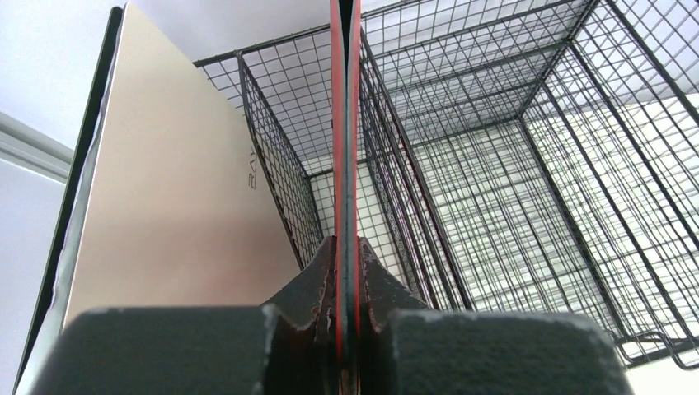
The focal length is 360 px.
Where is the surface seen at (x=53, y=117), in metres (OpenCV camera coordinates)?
(-0.290, -0.081, 0.340)

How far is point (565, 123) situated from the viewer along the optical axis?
475 millimetres

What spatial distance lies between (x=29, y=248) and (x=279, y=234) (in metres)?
0.26

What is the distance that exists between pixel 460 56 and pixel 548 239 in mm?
253

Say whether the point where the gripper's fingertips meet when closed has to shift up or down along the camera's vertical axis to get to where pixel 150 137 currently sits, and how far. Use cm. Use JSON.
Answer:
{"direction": "up", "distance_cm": 5.5}

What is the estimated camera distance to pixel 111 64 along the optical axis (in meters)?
0.19

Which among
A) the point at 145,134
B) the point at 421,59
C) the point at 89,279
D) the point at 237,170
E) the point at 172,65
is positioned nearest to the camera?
the point at 89,279

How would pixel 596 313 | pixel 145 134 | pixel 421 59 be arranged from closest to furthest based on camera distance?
pixel 145 134, pixel 421 59, pixel 596 313

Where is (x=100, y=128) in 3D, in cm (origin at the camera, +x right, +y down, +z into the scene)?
(-12.4, -3.5, 17.3)

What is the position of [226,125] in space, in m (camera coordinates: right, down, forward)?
(-0.104, -0.061, 0.289)

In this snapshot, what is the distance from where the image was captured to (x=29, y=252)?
365 millimetres

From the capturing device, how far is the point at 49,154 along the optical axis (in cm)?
37.9

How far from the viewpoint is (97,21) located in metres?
0.25

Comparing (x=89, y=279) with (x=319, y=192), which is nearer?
(x=89, y=279)

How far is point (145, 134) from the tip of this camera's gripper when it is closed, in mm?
137

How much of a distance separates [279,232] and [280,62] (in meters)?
0.16

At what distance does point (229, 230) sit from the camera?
0.884 ft

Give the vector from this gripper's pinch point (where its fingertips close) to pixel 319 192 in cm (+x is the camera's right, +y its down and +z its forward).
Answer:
(-4.6, -3.1, 33.9)

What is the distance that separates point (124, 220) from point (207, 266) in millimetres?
70

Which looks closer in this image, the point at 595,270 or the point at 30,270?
the point at 30,270

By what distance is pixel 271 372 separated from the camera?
33 mm

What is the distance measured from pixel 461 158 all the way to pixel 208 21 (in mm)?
350

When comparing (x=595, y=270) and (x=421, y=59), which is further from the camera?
(x=595, y=270)

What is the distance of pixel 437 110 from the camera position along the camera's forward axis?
1.425 ft

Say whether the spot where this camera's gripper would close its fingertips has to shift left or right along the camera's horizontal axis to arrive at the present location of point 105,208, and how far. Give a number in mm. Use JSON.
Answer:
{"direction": "left", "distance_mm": 115}

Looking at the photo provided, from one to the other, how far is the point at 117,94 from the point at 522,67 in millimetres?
376

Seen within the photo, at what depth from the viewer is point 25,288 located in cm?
35.6
